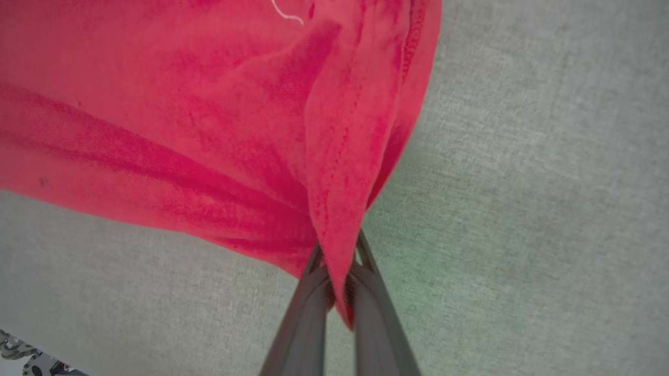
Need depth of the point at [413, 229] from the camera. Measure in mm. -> Close to 115 mm.
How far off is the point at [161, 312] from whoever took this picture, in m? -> About 0.139 m from the camera.
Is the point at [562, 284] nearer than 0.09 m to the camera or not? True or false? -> False
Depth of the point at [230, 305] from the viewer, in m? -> Looks like 0.131 m.
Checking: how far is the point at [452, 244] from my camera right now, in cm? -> It's about 11.5 cm away.
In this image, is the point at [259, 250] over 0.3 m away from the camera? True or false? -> False
